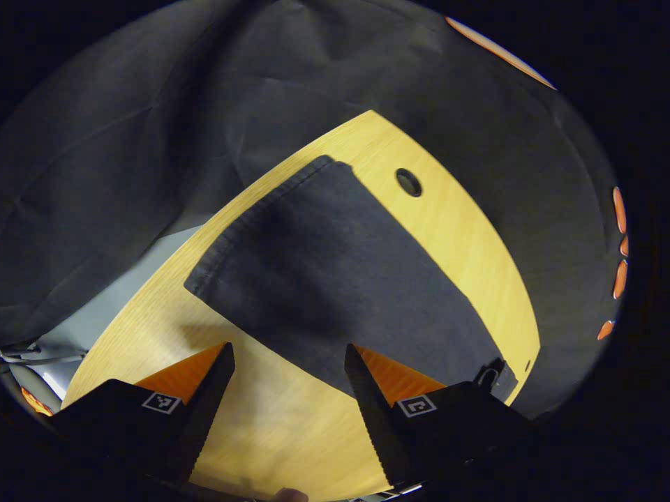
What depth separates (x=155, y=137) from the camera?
0.28 m

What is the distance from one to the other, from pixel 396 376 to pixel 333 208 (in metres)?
0.18

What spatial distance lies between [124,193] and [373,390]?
0.58 m

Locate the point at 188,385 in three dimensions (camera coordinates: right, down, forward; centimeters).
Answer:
(-6.4, 7.2, 6.8)

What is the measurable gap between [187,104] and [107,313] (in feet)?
3.34

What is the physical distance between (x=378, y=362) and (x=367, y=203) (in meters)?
0.19

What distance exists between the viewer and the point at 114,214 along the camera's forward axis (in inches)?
13.21

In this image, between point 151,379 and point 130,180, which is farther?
point 130,180

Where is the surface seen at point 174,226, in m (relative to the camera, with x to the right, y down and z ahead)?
(-0.579, -0.107, 0.660)

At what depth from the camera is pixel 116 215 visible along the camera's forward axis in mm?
344

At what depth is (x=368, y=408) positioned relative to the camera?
8.3 cm

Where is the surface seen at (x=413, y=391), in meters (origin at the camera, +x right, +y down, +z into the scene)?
(0.041, 0.072, 0.080)

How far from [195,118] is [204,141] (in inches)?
3.21

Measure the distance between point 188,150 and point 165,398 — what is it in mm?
544

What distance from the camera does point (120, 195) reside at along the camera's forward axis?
0.31m

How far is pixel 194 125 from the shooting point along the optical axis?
0.33 metres

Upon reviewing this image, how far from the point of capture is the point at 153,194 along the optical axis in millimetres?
408

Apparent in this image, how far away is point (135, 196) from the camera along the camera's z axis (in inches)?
13.92

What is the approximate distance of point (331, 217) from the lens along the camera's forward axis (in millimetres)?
227
